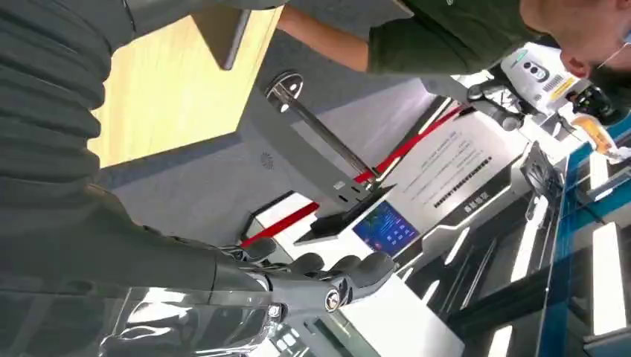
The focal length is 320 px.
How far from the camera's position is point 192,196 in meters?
2.31

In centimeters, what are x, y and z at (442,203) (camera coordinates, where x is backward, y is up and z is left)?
(-685.7, -48.0, -269.5)

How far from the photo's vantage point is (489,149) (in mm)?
6220

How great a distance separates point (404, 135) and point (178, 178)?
5.42 metres

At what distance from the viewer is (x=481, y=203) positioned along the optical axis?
6448 millimetres

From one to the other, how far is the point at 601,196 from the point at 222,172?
4073 millimetres

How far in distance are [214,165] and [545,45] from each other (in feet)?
6.49

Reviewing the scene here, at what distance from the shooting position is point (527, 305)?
320.4cm

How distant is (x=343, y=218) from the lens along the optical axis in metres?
1.37

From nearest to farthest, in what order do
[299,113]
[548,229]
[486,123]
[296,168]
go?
1. [296,168]
2. [299,113]
3. [548,229]
4. [486,123]

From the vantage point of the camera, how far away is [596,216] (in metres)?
3.43

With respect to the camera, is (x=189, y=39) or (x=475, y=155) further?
(x=475, y=155)

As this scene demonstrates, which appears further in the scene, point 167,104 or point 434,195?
point 434,195

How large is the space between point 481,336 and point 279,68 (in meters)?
3.52

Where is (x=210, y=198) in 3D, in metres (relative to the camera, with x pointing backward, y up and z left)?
(-2.541, -0.136, 0.829)

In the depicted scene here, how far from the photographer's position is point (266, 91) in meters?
2.09

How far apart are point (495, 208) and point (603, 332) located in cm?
461.5

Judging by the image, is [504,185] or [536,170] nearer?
[536,170]

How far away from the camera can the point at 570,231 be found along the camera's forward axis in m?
3.47

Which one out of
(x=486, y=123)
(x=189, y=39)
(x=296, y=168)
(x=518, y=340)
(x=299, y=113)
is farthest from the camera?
(x=486, y=123)

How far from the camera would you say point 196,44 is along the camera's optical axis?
1.576 feet

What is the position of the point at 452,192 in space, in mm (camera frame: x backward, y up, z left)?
(-6704, -236, -2854)

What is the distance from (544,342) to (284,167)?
2367 mm
